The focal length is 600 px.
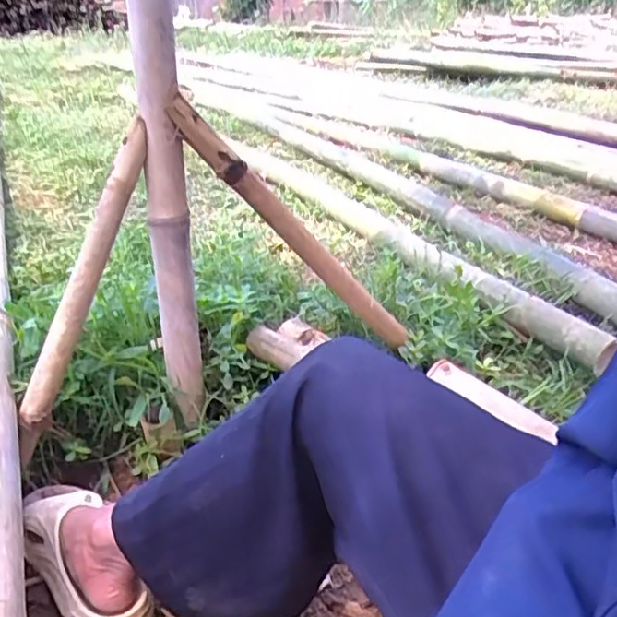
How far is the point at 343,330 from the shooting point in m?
1.125

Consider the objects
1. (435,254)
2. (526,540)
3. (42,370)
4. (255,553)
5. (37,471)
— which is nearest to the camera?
(526,540)

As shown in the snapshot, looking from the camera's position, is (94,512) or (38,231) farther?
(38,231)

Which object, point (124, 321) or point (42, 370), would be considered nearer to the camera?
point (42, 370)

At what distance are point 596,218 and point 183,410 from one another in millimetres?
1225

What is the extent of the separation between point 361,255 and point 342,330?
38.5 centimetres

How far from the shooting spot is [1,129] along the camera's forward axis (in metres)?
2.325

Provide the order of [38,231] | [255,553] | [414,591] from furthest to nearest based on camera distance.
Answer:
[38,231], [255,553], [414,591]

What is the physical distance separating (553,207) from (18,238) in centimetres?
139.2

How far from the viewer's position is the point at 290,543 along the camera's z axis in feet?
2.043

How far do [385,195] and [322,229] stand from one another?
0.927 feet

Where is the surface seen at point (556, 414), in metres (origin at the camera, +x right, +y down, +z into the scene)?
(0.425, 0.182, 1.035)

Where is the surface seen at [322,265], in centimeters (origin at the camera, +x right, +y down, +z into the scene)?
(2.2, -6.8, 94.9)

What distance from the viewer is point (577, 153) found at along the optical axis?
77.39 inches

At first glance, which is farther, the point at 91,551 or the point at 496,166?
the point at 496,166

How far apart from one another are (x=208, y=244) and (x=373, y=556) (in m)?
1.046

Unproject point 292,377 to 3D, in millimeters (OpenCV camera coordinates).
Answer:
(-15, 66, 577)

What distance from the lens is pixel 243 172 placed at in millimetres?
840

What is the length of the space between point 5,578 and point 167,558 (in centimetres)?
16.5

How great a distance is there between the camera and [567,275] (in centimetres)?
131.8

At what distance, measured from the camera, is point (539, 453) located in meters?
0.459

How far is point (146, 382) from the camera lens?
0.950 m

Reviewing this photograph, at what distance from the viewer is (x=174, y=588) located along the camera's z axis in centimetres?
66.7
